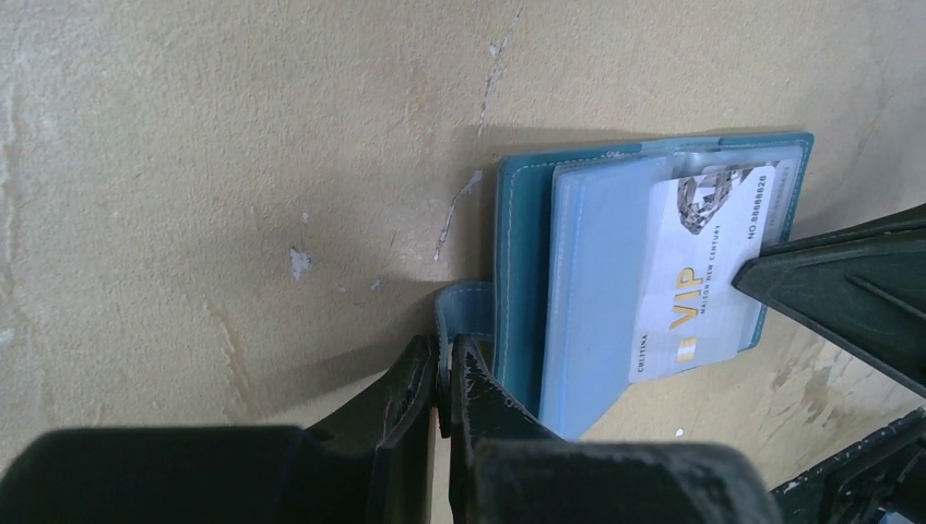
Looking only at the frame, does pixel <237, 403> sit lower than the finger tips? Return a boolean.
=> true
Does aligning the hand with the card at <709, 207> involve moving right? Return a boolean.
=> true
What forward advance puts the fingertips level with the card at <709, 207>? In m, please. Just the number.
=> 0.049
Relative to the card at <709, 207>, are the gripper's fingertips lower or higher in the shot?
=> lower
